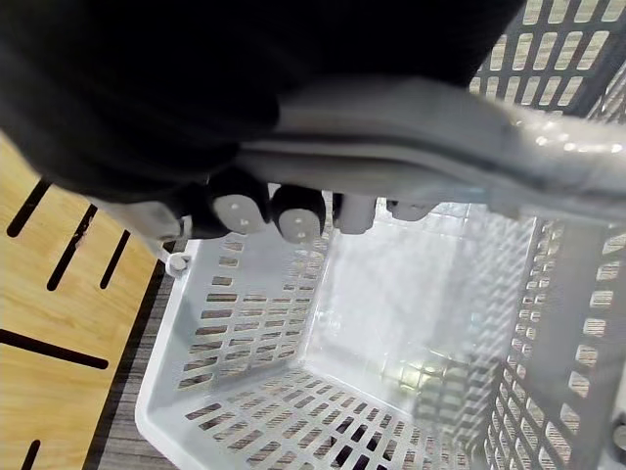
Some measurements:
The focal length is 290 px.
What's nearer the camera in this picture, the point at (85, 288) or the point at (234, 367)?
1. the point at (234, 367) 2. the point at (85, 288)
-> 1
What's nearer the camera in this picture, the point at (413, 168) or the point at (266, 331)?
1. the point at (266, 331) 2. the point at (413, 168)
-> 2
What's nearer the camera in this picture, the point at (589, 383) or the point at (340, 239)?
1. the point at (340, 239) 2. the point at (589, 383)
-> 2
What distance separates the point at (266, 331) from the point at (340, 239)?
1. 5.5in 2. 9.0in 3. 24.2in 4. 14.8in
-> 1
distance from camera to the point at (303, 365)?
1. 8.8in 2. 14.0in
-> 2
